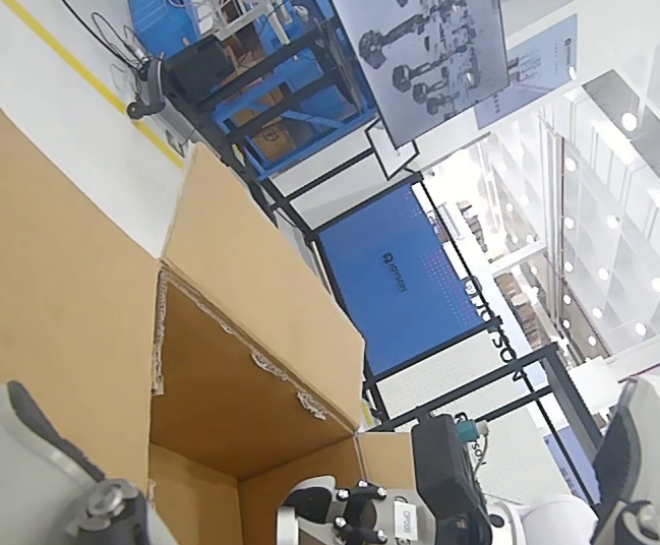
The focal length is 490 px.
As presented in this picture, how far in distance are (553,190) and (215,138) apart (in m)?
5.063

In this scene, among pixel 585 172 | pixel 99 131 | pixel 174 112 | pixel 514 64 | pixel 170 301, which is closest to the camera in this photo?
pixel 170 301

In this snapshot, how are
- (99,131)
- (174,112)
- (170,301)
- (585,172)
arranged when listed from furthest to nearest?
(585,172) > (174,112) > (99,131) > (170,301)

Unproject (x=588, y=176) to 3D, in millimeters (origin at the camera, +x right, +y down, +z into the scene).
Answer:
(3381, -1289, 6311)

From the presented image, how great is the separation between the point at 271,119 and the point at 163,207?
3.540 ft

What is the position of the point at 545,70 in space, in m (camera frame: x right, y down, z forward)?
(1.569, -1.473, 3.647)

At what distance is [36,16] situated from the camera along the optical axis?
210.5 cm

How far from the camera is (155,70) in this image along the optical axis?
2539mm

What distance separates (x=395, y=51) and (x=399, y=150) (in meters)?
0.792

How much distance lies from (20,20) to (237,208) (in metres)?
2.048

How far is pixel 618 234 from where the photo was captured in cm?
626.9

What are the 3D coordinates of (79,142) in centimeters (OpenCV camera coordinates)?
(-88.2, -45.0, 191.4)

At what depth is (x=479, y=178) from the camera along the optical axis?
22.139 ft

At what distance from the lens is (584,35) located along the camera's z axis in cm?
349.0

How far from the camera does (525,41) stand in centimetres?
340.8

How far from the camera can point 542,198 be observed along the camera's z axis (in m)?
6.508

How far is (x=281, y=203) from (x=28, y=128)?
2.012 meters

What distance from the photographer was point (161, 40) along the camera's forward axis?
301.1 centimetres

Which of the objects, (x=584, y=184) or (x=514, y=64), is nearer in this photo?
(x=514, y=64)

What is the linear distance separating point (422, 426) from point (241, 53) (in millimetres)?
3065

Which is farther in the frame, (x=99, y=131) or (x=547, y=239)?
(x=547, y=239)

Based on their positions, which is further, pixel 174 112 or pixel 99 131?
pixel 174 112

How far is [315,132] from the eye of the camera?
3472mm
